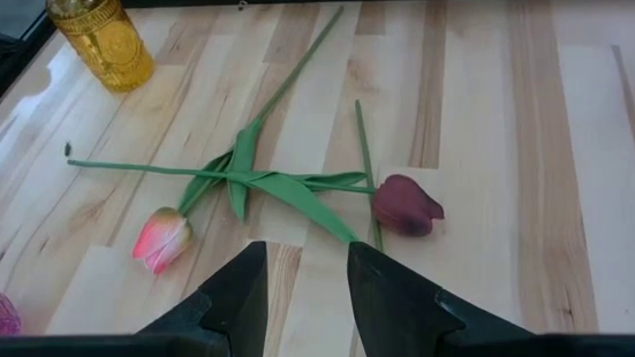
When passing the long leaf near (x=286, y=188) over to the pink tulip near (x=166, y=236), does the object travel rightward in the photo?
Answer:
no
To move the view from the pink tulip near (x=166, y=236) over to the long leaf, should the frame pan right or left?
Answer:
right
